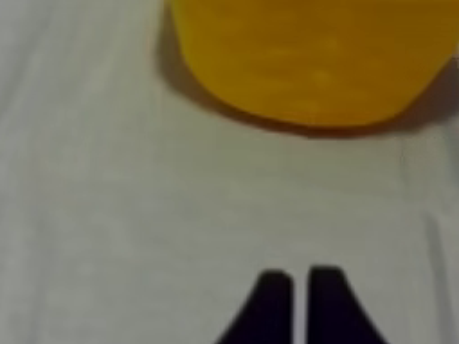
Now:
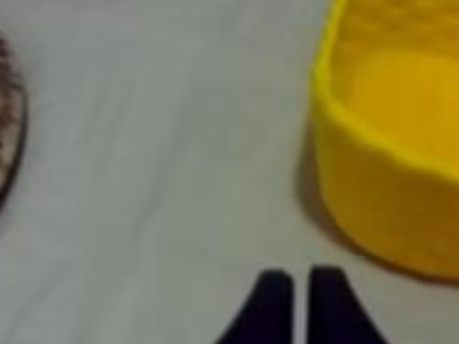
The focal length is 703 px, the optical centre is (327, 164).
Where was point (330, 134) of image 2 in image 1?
out of view
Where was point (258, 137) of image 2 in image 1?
[112, 26]
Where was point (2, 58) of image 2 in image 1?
out of view
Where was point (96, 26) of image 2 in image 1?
out of view
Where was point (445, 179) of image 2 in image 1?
out of view
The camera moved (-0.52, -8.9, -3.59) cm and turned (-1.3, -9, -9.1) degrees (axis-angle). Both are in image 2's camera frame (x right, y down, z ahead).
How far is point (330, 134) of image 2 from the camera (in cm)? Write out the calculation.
Same point in image 1: out of view, so can't triangulate
Estimated depth: about 34.0 cm
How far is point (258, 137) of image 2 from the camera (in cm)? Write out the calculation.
Same point in image 1: (112, 26)
Lens distortion: too large to triangulate
Estimated depth: about 44.8 cm
